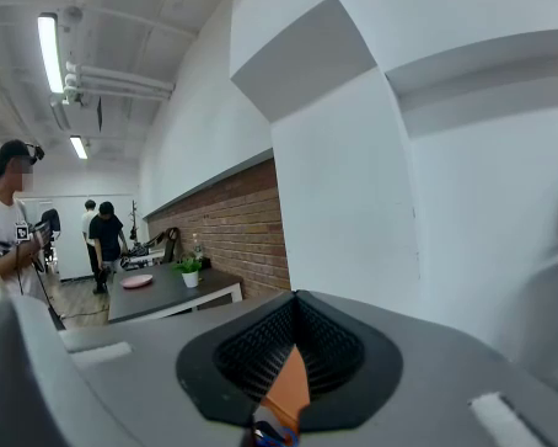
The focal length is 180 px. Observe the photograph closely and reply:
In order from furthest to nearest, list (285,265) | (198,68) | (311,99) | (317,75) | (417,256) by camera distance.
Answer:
(198,68) > (285,265) > (311,99) > (317,75) > (417,256)

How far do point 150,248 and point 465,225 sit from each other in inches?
138.60

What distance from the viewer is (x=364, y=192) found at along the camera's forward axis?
0.415 meters

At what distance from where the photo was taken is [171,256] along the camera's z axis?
2176 mm

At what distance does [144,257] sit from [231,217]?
2.017 m

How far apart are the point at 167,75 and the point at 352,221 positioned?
286.7 cm

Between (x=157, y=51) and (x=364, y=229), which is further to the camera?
(x=157, y=51)

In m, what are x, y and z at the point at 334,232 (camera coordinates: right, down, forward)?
(0.152, 0.025, 0.493)

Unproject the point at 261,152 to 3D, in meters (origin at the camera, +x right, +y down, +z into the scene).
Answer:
(-0.080, -0.301, 0.752)

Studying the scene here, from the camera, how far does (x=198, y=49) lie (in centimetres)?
124.8

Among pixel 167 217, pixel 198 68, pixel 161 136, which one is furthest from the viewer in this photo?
pixel 167 217

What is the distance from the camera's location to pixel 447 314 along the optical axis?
0.433 metres

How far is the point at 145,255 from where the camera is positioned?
2466 millimetres

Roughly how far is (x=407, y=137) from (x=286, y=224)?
1.527 ft

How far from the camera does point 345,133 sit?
0.422 m

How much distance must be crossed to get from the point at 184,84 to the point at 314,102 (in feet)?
5.765

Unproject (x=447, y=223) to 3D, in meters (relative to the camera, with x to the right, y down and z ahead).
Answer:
(0.488, 0.014, 0.415)

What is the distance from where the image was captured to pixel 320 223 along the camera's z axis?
1.720ft

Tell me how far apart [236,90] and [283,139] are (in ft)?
1.831

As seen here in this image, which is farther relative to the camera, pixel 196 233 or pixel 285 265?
pixel 196 233

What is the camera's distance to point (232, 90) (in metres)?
0.869

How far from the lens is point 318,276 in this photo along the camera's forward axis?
1.827 feet

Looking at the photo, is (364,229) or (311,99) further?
(311,99)
